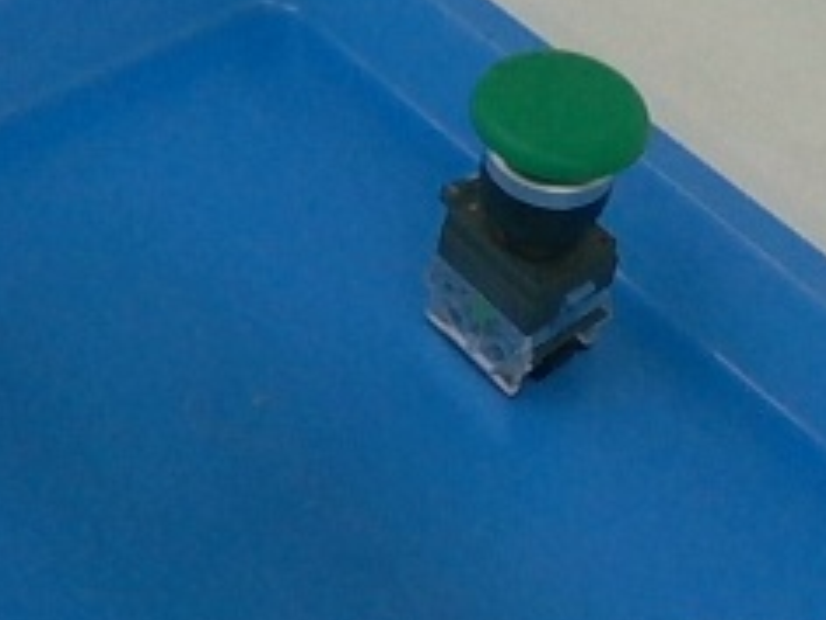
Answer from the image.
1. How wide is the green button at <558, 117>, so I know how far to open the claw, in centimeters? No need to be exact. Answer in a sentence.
In reality, the green button at <558, 117> is 4 centimeters wide.
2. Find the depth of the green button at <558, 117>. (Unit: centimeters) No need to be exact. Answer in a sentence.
The camera sees the green button at <558, 117> at a depth of 29 centimeters.
